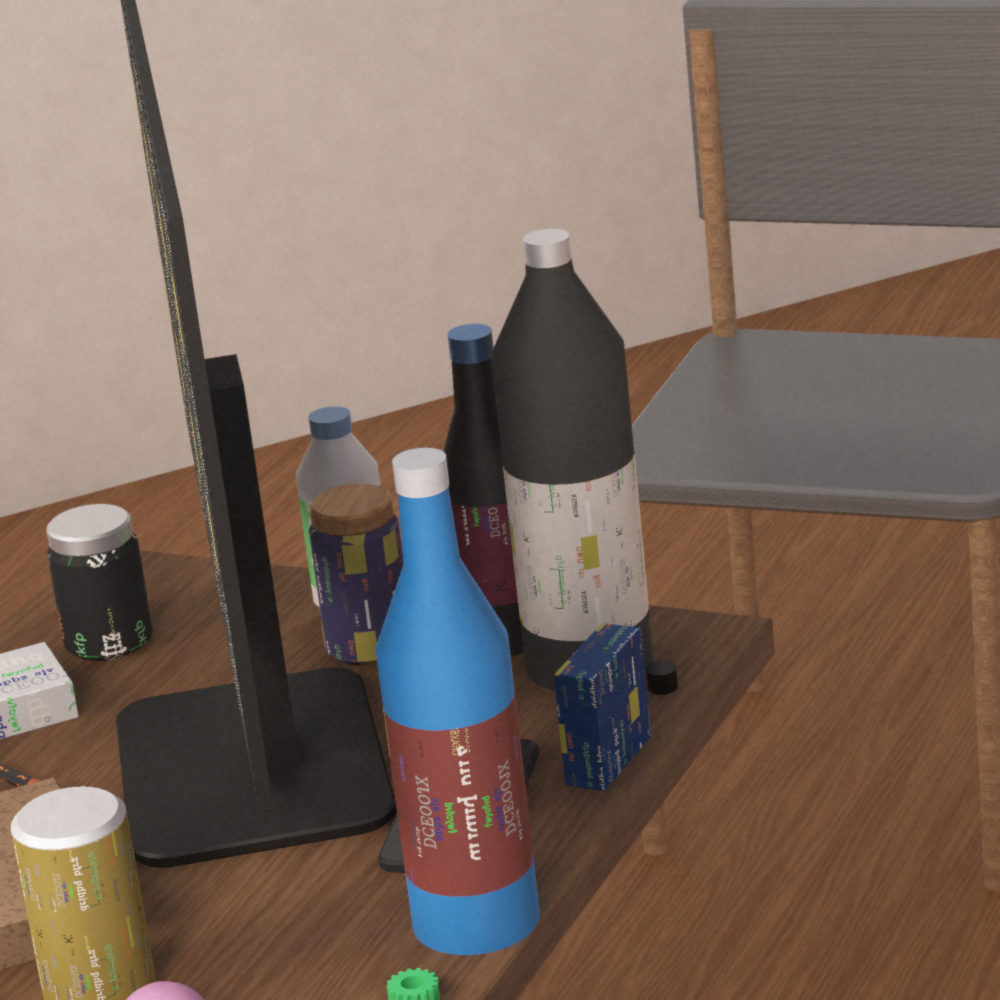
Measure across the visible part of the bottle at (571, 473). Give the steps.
True span: about 27.5 cm
Endpoints: (544, 229), (589, 635)
Apparent span = sqrt((589 - 544)^2 + (635 - 229)^2) = 408 px
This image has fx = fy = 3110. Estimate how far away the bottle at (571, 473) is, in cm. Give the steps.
Distance from the camera = focal length * true span / apparent span = 3110 * 27.5 / 408 = 209.6 cm
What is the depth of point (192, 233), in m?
4.42
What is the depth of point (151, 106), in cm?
177.5
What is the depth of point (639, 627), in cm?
209.4
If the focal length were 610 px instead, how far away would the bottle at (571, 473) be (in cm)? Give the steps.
Distance from the camera = focal length * true span / apparent span = 610 * 27.5 / 408 = 41.1 cm
